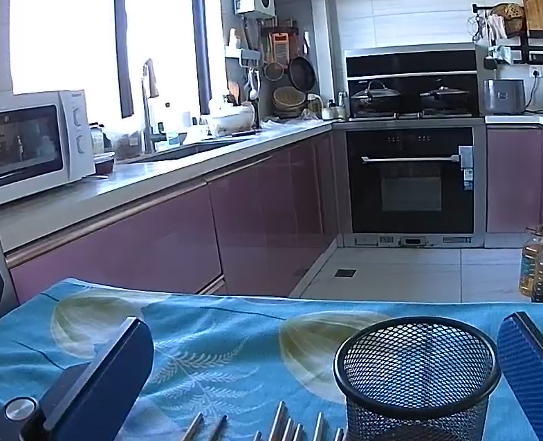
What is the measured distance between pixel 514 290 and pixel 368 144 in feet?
3.871

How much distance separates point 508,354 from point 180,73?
2.445 meters

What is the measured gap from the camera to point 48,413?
7.3cm

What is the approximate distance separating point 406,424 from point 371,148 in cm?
237.1

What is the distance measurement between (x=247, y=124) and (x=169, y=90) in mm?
482

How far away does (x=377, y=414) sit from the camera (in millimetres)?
178

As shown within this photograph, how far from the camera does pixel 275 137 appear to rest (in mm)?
1769

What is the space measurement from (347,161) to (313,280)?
2.462 feet

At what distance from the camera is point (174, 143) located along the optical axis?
1871 millimetres

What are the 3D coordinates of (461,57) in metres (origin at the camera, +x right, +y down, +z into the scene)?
(1.215, -1.068, 2.420)

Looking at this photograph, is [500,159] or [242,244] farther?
[500,159]

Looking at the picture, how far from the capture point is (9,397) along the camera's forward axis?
0.335 m

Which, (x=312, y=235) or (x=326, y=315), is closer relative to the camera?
(x=326, y=315)

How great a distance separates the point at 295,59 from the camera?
2886mm

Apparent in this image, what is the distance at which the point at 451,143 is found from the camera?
222.2cm

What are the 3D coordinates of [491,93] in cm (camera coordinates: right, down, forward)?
(127.5, -74.3, 216.8)

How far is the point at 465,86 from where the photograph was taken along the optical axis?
2389 mm

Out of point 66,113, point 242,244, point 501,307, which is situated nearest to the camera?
point 501,307

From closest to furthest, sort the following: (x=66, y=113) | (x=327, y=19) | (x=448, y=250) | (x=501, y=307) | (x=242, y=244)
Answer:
(x=501, y=307), (x=66, y=113), (x=242, y=244), (x=448, y=250), (x=327, y=19)

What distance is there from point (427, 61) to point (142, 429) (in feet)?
9.037

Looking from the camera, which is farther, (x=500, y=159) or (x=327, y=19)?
(x=327, y=19)

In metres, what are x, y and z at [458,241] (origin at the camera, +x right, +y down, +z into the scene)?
(1.115, 0.134, 2.368)

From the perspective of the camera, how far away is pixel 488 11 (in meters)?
2.316
